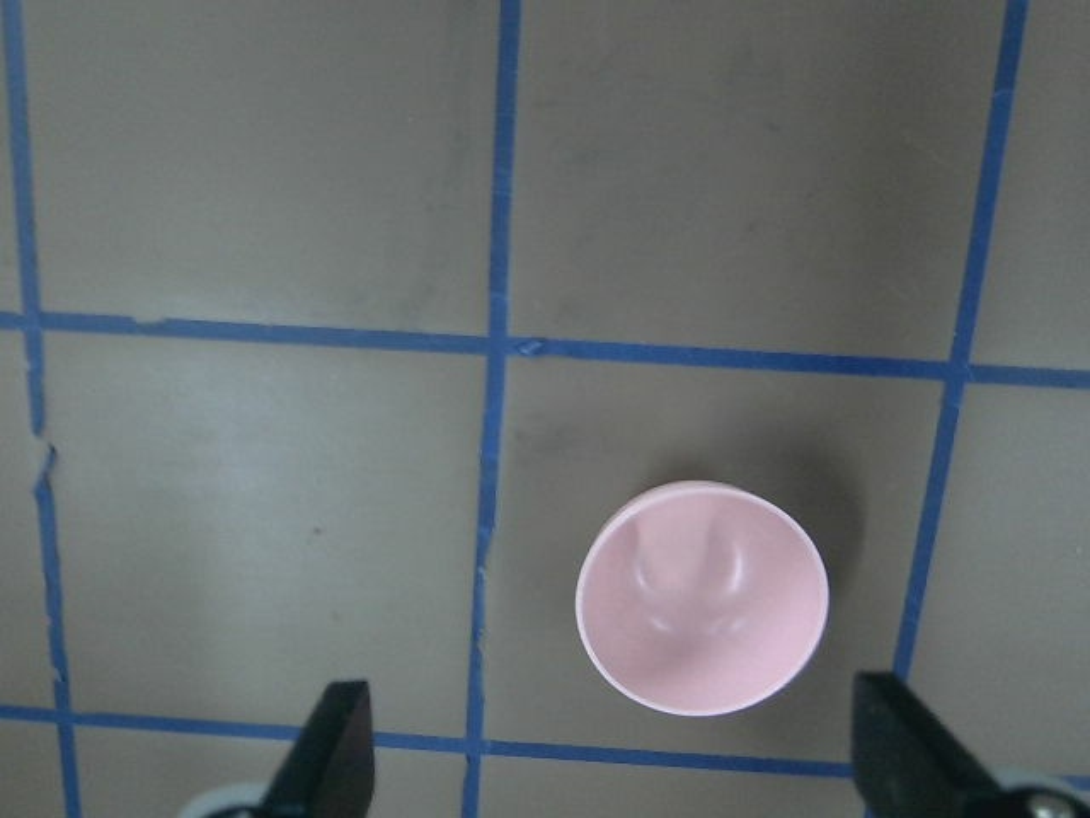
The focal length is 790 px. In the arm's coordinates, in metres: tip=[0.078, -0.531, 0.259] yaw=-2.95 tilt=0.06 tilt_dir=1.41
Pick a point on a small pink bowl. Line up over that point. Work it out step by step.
Small pink bowl: pixel (702, 595)
Where the gripper would land: (585, 441)
Error right in the image ≈ 0.063 m
Error up in the image ≈ -0.087 m
Image right, in the arm's axes = (cos(yaw), sin(yaw)) = (cos(-2.95), sin(-2.95)) = (-0.982, -0.190)
Image up, in the arm's axes = (-sin(yaw), cos(yaw)) = (0.190, -0.982)
Move = error right * image right + error up * image up = 0.063 * (-0.982, -0.190) + (-0.087) * (0.190, -0.982) = (-0.078, 0.073) m
Goal = tip + move = (0.078, -0.531) + (-0.078, 0.073) = (0.000, -0.458) m
Distance to move = sqrt((-0.078)^2 + 0.073^2) = 0.107 m
Lined up before moving (within 0.02 m)? 0.107 >= 0.02, so no
